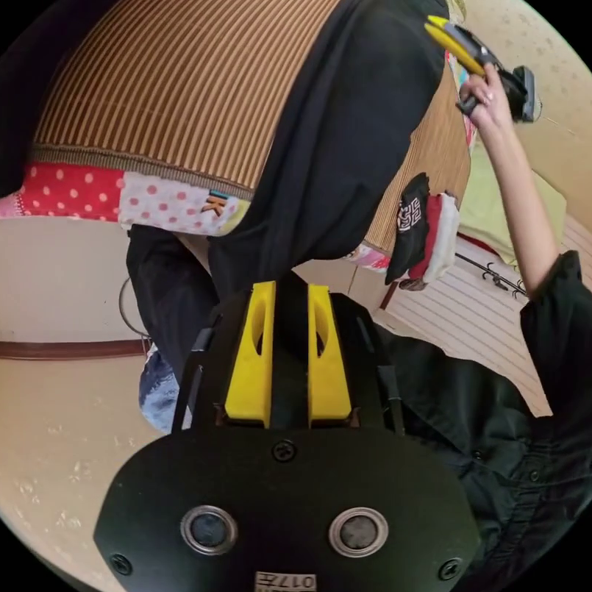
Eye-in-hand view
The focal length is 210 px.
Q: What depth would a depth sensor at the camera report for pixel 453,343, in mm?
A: around 2086mm
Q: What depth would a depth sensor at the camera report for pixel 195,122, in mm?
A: around 168mm
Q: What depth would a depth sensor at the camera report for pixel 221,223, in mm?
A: around 277mm
